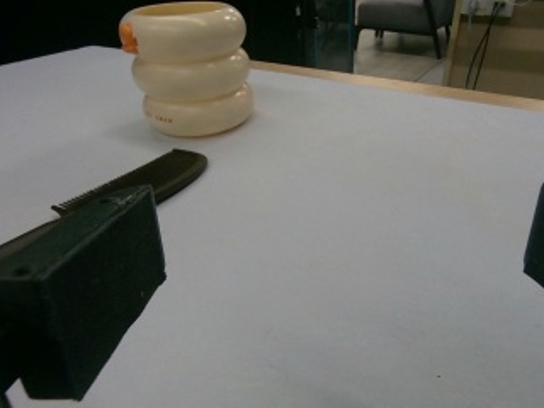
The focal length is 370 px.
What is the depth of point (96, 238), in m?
0.066
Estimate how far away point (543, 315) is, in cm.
16.5
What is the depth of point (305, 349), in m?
0.156
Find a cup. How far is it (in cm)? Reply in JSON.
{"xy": [189, 68], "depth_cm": 29.6}
